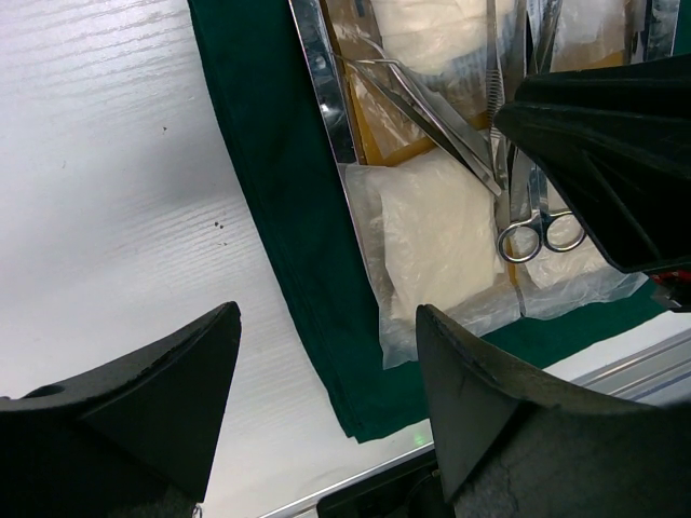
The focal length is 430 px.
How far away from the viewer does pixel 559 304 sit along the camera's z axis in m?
0.28

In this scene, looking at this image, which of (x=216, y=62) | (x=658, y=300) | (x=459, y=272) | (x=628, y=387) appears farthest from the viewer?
(x=628, y=387)

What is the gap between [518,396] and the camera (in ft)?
0.23

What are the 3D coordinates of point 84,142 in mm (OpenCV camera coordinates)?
(-114, -53, 185)

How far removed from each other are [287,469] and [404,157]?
9.39 inches

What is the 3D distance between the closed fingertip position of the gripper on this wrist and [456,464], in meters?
0.07

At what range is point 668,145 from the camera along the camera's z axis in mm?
119

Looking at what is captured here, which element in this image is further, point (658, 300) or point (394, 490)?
point (394, 490)

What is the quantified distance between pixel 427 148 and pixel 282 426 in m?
0.20

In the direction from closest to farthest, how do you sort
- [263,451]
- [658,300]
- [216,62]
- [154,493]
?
[154,493] → [658,300] → [216,62] → [263,451]

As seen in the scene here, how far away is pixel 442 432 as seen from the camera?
0.11 meters

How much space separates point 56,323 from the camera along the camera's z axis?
0.22 metres

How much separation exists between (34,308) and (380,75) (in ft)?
0.67

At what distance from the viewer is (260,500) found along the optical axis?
0.32 m

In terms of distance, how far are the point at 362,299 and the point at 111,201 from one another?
0.14 meters

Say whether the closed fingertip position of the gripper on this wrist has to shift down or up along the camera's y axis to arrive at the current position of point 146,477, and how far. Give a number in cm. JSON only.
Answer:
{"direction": "down", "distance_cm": 2.4}

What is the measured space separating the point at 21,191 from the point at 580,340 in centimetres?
36.4

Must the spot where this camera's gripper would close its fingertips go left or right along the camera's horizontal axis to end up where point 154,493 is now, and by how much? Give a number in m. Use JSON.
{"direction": "left", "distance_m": 0.033}

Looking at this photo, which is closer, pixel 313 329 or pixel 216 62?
pixel 216 62

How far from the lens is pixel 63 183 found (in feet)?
0.62

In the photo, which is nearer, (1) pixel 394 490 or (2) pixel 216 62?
(2) pixel 216 62

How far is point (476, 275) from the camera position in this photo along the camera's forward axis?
0.25m

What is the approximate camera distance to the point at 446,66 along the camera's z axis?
0.19 meters

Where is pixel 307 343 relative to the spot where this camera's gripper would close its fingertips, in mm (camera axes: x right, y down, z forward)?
(-17, 31, 109)

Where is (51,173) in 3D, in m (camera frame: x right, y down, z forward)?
(-0.130, -0.040, 0.186)

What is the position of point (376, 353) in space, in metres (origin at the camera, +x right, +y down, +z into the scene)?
(0.021, 0.056, 0.267)

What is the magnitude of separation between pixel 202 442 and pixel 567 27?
9.07 inches
